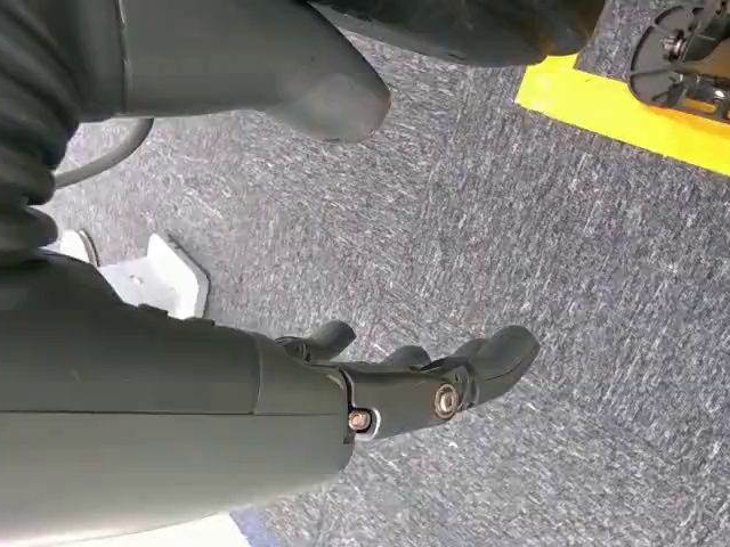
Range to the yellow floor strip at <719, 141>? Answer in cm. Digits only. 49.0
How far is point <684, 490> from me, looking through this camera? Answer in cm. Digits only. 55.4
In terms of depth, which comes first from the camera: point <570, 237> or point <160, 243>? point <570, 237>
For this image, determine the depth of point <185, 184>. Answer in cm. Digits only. 142.2
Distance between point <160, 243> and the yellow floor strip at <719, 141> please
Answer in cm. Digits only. 136.6
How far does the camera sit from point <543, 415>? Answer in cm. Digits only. 68.1
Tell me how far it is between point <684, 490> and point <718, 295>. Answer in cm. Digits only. 24.0
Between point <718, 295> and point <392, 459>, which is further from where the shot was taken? point <392, 459>
